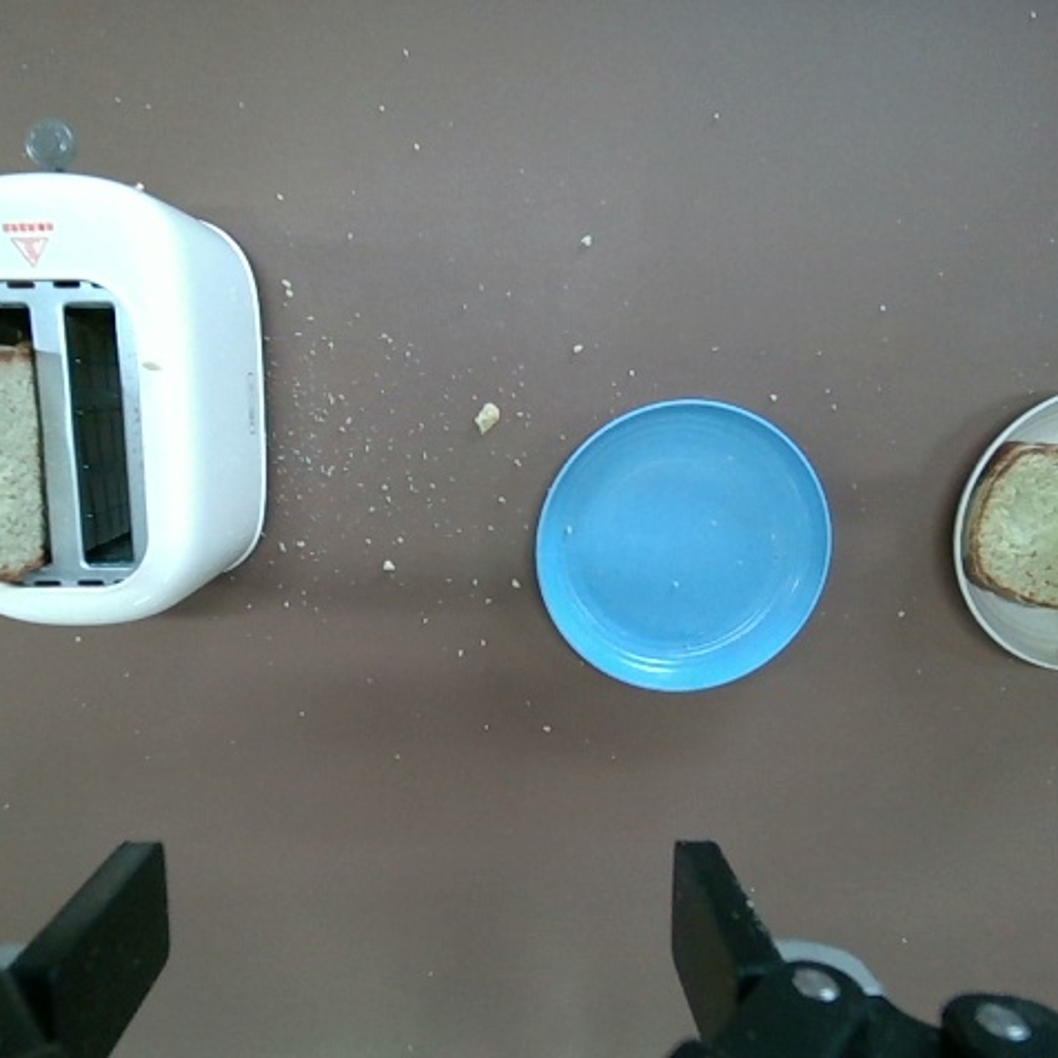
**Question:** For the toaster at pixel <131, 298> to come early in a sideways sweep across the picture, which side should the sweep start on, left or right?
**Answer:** left

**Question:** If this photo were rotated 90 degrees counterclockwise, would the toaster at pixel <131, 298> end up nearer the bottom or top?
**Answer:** bottom

